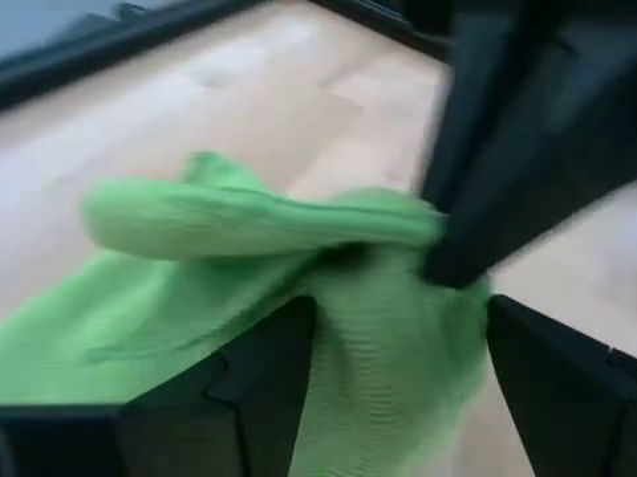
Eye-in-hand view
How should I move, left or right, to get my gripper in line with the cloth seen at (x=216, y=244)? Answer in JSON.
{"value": "left"}
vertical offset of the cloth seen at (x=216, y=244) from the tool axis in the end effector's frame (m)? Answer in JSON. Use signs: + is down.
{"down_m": -0.024}
